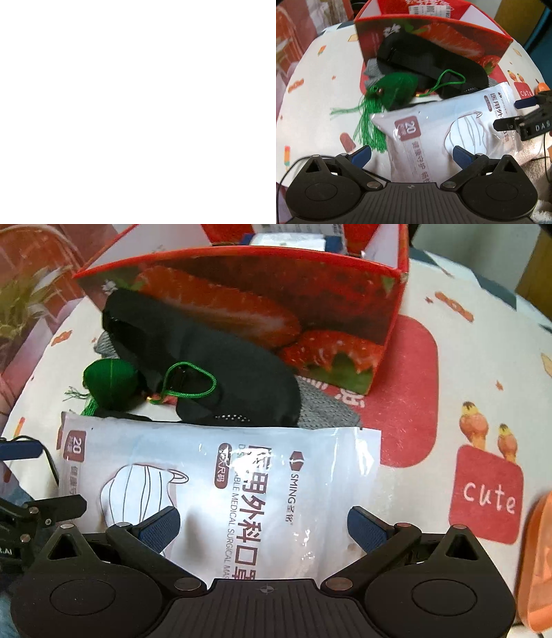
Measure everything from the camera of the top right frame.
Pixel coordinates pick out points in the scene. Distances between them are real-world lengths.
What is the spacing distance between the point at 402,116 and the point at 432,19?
0.475ft

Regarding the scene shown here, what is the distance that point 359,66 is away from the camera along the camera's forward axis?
0.805ft

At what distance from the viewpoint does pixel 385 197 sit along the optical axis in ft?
0.158

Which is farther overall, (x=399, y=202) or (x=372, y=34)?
(x=372, y=34)

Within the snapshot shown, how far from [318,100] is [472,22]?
44.0 cm

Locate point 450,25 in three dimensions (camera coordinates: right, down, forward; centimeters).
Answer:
(5.6, -13.0, 15.0)

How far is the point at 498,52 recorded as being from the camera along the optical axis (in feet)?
0.609

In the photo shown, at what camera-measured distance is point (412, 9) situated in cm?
27.1

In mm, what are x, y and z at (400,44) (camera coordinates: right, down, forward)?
(-18, -106, 172)

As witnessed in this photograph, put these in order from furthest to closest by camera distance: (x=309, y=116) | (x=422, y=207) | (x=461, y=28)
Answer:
(x=309, y=116), (x=461, y=28), (x=422, y=207)

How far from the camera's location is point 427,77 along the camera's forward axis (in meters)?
0.203

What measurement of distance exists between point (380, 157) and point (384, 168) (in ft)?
0.057

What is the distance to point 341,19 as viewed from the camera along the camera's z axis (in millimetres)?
435

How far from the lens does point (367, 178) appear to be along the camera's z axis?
0.062 meters

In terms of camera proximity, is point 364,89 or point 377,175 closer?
point 377,175

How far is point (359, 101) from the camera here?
21.1 cm

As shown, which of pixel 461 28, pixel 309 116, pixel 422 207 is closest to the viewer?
pixel 422 207

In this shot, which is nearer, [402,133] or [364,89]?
[402,133]

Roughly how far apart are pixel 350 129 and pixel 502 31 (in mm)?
358

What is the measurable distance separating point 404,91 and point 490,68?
0.203 metres

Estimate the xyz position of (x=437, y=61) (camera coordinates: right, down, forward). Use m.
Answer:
(0.040, -0.084, 0.190)

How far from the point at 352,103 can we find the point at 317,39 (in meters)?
0.353

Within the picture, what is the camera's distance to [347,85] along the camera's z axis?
0.224m
